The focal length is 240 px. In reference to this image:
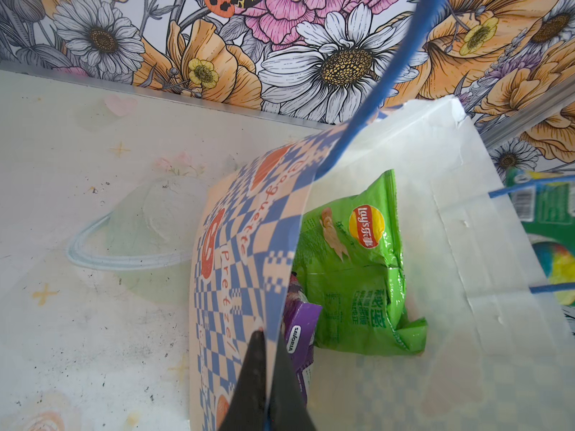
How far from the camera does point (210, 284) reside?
15.1 cm

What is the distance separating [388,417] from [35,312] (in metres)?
0.396

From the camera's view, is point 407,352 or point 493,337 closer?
point 493,337

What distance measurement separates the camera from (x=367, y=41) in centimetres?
46.1

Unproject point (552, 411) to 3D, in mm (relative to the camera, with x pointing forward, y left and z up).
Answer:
(182, -175, -122)

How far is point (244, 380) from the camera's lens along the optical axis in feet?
0.230

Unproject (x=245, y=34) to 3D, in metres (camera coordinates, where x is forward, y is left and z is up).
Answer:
(0.412, 0.075, 0.298)

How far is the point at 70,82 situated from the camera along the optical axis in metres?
0.397

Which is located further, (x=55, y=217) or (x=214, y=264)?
(x=55, y=217)

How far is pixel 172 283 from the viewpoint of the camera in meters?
0.331

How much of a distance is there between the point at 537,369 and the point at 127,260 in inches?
16.54

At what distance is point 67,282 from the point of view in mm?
283

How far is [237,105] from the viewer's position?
53.8 cm

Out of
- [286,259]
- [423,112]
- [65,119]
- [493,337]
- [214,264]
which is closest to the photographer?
[286,259]

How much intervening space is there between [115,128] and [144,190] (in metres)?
0.124

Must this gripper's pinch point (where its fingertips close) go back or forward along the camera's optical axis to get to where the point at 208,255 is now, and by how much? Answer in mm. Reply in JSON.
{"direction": "forward", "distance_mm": 63}

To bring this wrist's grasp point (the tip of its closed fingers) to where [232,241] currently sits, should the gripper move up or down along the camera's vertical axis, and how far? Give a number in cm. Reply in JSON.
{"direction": "up", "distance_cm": 3.6}

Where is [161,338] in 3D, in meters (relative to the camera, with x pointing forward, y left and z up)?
(0.302, 0.162, -0.147)

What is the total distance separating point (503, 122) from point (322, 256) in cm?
77.3

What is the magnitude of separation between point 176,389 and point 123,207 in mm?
242

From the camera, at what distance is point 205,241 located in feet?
0.572

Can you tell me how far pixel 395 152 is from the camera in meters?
0.296

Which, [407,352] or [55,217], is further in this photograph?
[55,217]

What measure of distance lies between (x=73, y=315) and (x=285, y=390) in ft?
1.108

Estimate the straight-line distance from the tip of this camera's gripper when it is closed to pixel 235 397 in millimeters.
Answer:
31

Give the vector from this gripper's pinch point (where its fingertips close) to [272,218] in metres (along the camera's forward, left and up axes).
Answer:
(0.002, -0.002, 0.047)

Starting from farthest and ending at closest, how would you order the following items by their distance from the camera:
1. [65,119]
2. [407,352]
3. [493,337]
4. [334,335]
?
[65,119] → [334,335] → [407,352] → [493,337]
